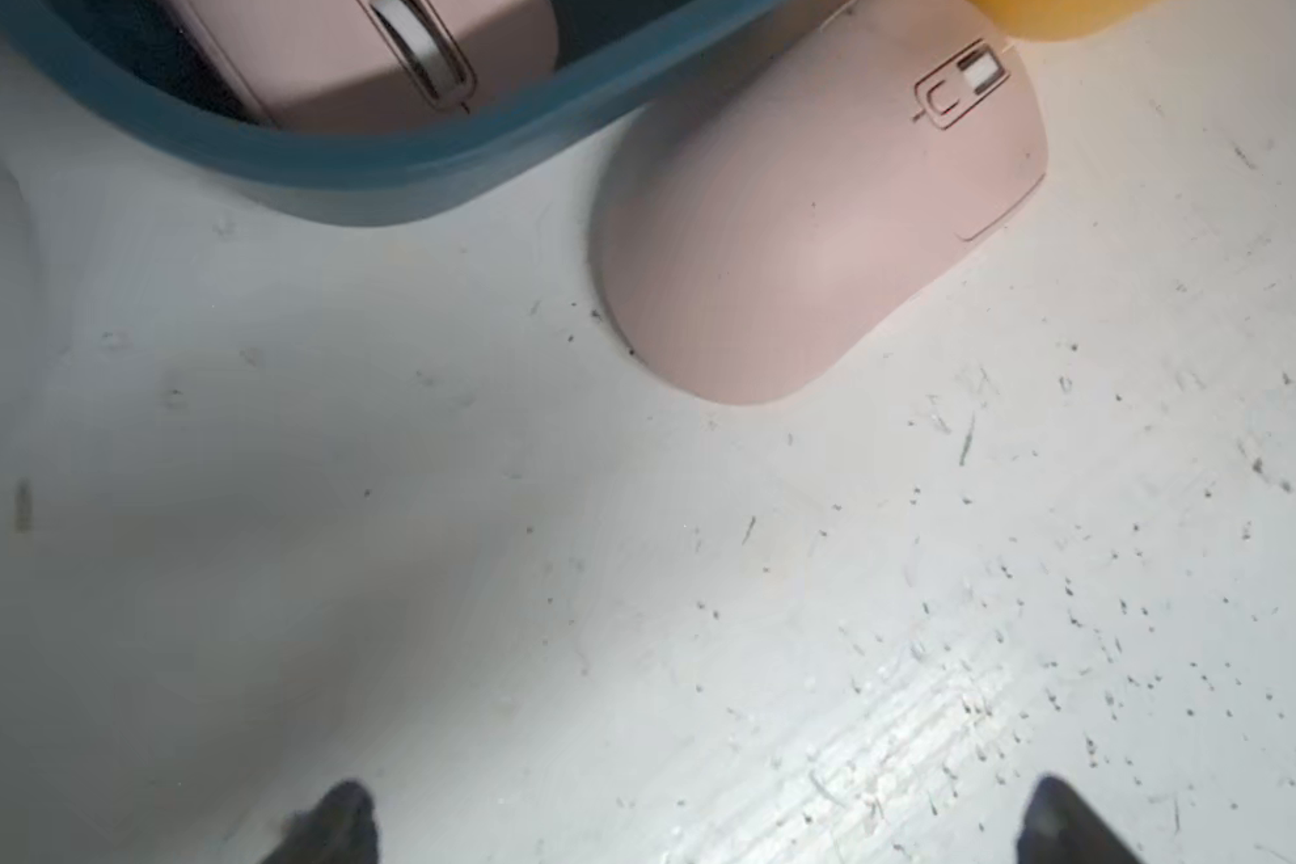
Please report the distance between the lens and the pink mouse at pixel (870,159).
[a] 17 centimetres
[b] 26 centimetres
-> a
Grasp planning: width of the pink mouse at pixel (870,159)? Round it.
-> 5 centimetres.
What does the pink mouse at pixel (870,159) measure lengthwise?
[a] 18 centimetres
[b] 11 centimetres
[c] 30 centimetres
-> b
